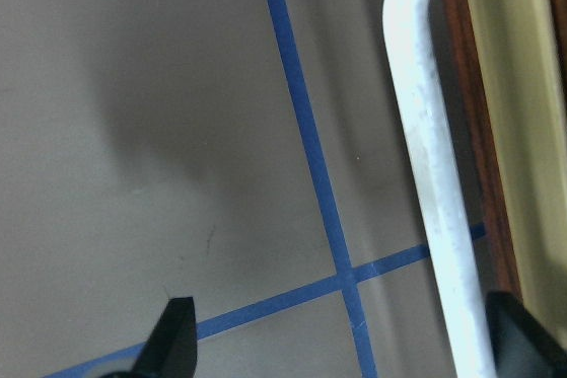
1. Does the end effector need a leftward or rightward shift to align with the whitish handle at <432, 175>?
right
